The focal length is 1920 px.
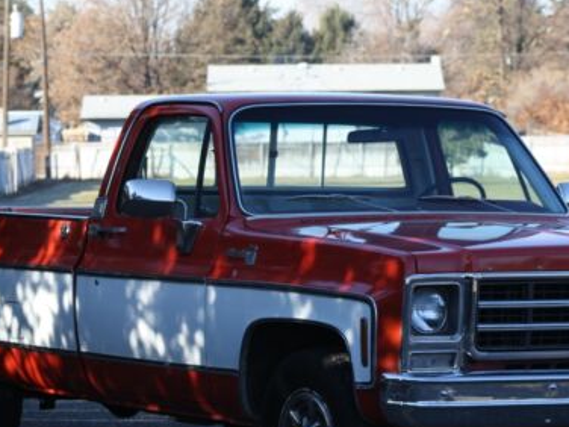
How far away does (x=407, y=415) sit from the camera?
786 centimetres

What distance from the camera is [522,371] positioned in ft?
26.7

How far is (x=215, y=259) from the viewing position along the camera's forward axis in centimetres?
916

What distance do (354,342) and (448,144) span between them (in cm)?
242

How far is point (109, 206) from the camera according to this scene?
10.1 metres

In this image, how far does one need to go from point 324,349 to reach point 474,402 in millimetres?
861

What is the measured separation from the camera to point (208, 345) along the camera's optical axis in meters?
9.15

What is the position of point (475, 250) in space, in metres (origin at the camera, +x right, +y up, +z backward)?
(0.81, -0.16, -8.07)

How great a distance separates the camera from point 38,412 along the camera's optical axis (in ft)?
44.6

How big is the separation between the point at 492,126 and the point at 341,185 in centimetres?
105

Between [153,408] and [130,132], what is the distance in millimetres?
1534

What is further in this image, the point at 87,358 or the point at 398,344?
the point at 87,358

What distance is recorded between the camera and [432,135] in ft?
33.4

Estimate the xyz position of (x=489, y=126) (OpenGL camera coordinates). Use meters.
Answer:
(1.11, 0.47, -10.37)

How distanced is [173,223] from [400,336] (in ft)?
6.53

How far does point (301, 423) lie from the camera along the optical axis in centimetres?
856

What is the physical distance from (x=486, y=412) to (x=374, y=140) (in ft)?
8.13

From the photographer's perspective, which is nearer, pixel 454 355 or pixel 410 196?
pixel 454 355

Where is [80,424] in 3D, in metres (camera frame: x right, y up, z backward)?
(-1.37, -1.42, -12.94)

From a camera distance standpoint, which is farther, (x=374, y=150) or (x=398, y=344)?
(x=374, y=150)

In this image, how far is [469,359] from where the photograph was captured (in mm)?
8067
